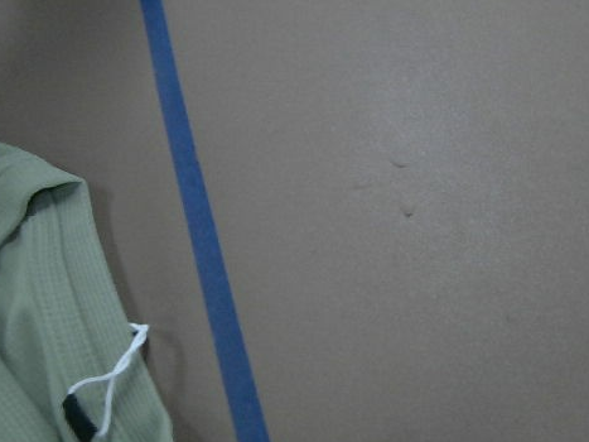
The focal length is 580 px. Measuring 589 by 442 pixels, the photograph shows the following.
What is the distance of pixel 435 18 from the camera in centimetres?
25.7

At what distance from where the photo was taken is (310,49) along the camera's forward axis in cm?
25.8

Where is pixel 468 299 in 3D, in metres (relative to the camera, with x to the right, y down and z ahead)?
(0.059, 0.027, 0.194)

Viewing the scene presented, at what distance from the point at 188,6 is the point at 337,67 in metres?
0.08

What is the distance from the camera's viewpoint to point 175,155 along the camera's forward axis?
0.790 ft

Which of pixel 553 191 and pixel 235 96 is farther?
pixel 235 96

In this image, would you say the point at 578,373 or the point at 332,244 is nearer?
the point at 578,373

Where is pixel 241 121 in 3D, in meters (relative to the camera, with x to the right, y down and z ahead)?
(-0.022, -0.041, 0.244)

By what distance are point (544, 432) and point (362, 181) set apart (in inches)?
4.18

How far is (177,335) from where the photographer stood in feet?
0.67

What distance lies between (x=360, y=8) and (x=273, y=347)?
0.522 feet

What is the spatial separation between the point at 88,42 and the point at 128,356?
0.16 metres

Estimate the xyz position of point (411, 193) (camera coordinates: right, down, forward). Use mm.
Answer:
(44, -10, 217)

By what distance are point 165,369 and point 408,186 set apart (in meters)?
0.11

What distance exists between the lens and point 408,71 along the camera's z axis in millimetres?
245

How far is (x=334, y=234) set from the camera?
21.3cm

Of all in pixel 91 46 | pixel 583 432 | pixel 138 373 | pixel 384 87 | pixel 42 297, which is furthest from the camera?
pixel 91 46

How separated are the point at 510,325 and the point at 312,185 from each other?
0.289 feet

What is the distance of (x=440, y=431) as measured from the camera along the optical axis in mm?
175

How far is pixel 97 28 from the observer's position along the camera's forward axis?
283mm

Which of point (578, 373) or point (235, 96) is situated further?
point (235, 96)

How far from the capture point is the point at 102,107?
0.849ft

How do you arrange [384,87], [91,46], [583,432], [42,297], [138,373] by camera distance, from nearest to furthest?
[583,432]
[138,373]
[42,297]
[384,87]
[91,46]
